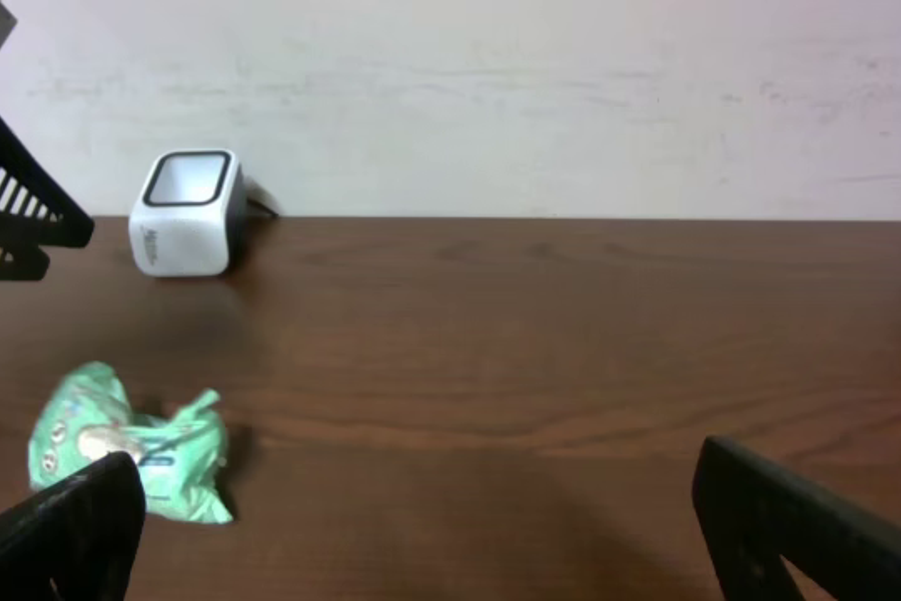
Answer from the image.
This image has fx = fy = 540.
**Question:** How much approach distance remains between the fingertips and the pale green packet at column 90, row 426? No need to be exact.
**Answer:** 16cm from the fingertips.

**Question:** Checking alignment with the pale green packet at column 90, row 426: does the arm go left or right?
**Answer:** Left.

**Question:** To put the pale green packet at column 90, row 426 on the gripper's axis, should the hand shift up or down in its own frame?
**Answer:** You'd move down.

